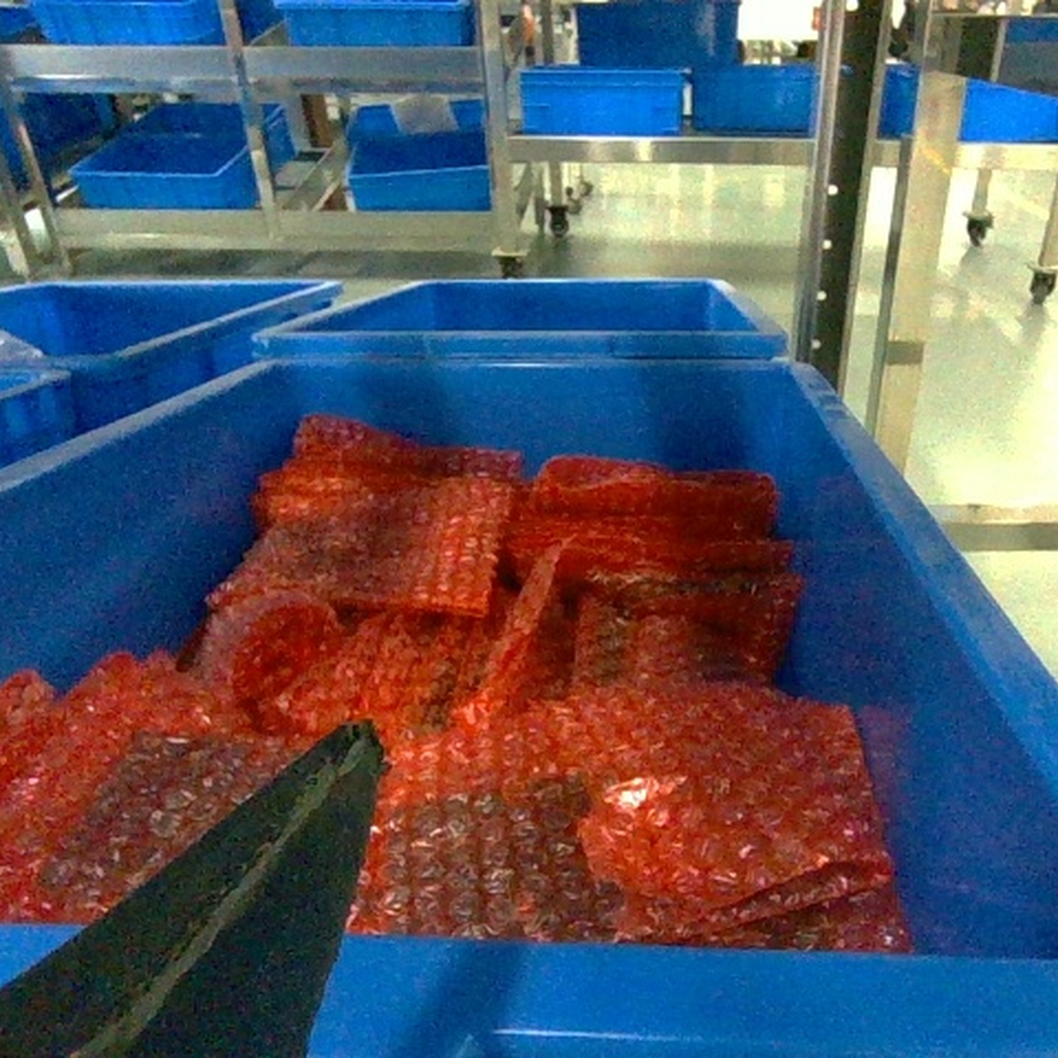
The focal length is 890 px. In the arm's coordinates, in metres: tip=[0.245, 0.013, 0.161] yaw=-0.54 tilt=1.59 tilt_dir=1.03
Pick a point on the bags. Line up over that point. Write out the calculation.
Bags: at (499, 706)
Spot straight below the gripper: (710, 998)
Gap right in the picture ≈ -0.067 m
Gap up in the picture ≈ 0.179 m
Picture right, in the arm's axes = (cos(yaw), sin(yaw)) = (cos(-0.54), sin(-0.54)) = (0.858, -0.514)
Picture up, in the arm's axes = (-sin(yaw), cos(yaw)) = (0.514, 0.858)
Move = gap right × picture right + gap up × picture up = -0.067 × (0.858, -0.514) + 0.179 × (0.514, 0.858) = (0.035, 0.188) m
New position = tip + move = (0.245, 0.013) + (0.035, 0.188) = (0.280, 0.201) m
Distance to move = √(0.035² + 0.188²) = 0.191 m
Lined up already (within 0.02 m)? 0.191 ≥ 0.02, so no
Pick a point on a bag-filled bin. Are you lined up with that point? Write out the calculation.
Bag-filled bin: at (810, 1001)
Spot straight below the gripper: (710, 998)
Gap right in the picture ≈ 0.014 m
Gap up in the picture ≈ 0.000 m
Picture right, in the arm's axes = (cos(yaw), sin(yaw)) = (cos(-0.54), sin(-0.54)) = (0.858, -0.514)
Picture up, in the arm's axes = (-sin(yaw), cos(yaw)) = (0.514, 0.858)
Move = gap right × picture right + gap up × picture up = 0.014 × (0.858, -0.514) + 0.000 × (0.514, 0.858) = (0.012, -0.007) m
New position = tip + move = (0.245, 0.013) + (0.012, -0.007) = (0.257, 0.006) m
Distance to move = √(0.012² + (-0.007)²) = 0.014 m
Lined up (within 0.02 m)? 0.014 < 0.02, so yes
